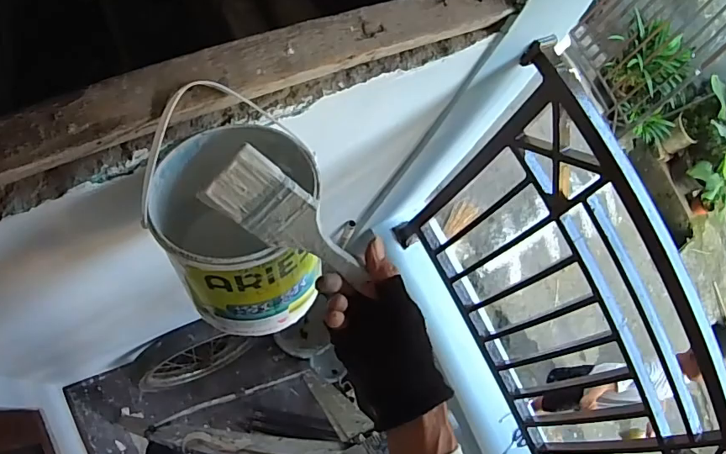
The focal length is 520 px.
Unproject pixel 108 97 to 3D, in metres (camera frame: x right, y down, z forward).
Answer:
(-0.239, -0.121, 0.437)

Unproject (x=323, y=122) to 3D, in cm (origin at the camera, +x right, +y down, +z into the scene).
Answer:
(-5.2, -13.9, 68.3)

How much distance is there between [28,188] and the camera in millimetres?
465

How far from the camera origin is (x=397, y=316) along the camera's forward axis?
47.6 centimetres

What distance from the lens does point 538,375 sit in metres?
2.55

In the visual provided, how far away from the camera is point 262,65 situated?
1.676 feet

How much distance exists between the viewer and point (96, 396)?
6.312 ft

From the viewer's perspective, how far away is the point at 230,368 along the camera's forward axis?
6.927 ft

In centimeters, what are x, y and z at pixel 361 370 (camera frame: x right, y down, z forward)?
(0.3, 14.1, 49.7)

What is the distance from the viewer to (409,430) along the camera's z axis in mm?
465

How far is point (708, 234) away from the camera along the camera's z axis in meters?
3.46

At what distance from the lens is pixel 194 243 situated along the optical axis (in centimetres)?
64.3
